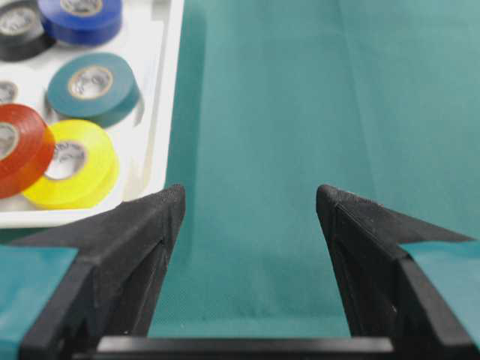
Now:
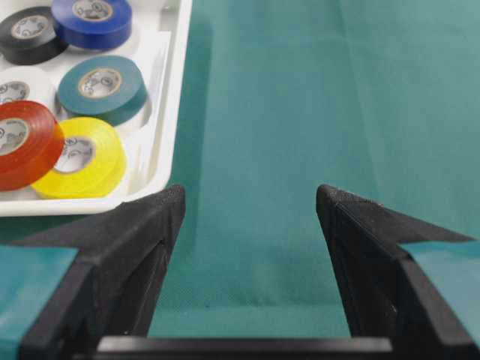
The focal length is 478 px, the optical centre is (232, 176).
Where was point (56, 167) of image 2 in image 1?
[48, 173]
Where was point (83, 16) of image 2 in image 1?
[71, 10]
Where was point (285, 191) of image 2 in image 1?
[282, 196]
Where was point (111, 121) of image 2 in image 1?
[103, 123]
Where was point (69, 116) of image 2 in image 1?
[59, 119]
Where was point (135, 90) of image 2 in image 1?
[127, 89]
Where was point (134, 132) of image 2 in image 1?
[127, 134]
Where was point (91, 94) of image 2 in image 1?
[82, 94]
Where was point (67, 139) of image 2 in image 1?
[57, 144]
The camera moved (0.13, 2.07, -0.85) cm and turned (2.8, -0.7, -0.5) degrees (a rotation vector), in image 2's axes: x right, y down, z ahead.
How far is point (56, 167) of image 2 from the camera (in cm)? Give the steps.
In image 1: (48, 173)
Lens distortion: small
Without the rotation = (48, 173) rotated by (-2.8, 0.7, 0.5) degrees = (54, 195)
Disparity in y = 195 − 167 = 28 px
Pixels from centre = 195 − 176 = 19 px
Depth = (focal length × move down − pixels from centre × move ahead) / disparity = (478 × 2.07 − 19 × (-0.85)) / 28 = (989.46 − (-16.15)) / 28 = 1005.61 / 28 = 35.9 cm
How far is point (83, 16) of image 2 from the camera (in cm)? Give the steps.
In image 1: (71, 10)
Lens distortion: small
Without the rotation = (71, 10) rotated by (-2.8, 0.7, 0.5) degrees = (81, 35)
Disparity in y = 35 − 16 = 19 px
Pixels from centre = 35 − 176 = -141 px
Depth = (focal length × move down − pixels from centre × move ahead) / disparity = (478 × 2.07 − (-141) × (-0.85)) / 19 = (989.46 − 119.85) / 19 = 869.61 / 19 = 45.8 cm
